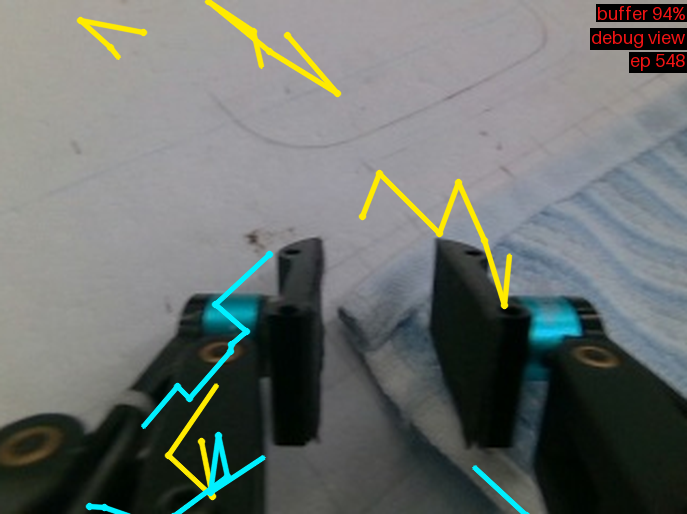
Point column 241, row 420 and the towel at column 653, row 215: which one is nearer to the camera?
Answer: Looking at point column 241, row 420 and the towel at column 653, row 215, the camera sits closer to point column 241, row 420.
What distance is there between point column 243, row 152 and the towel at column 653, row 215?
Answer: The vector from point column 243, row 152 to the towel at column 653, row 215 has a length of 124 millimetres.
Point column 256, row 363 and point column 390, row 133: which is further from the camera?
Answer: Checking point column 256, row 363 against point column 390, row 133, the farther from the camera turns out to be point column 390, row 133.
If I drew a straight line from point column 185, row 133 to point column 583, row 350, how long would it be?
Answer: The segment joining point column 185, row 133 and point column 583, row 350 has a length of 116 millimetres.
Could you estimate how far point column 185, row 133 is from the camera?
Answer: The distance from the camera to point column 185, row 133 is 136 millimetres.
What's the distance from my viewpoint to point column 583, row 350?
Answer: The depth at point column 583, row 350 is 71 millimetres.
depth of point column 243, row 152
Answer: Point column 243, row 152 has a depth from the camera of 135 millimetres.
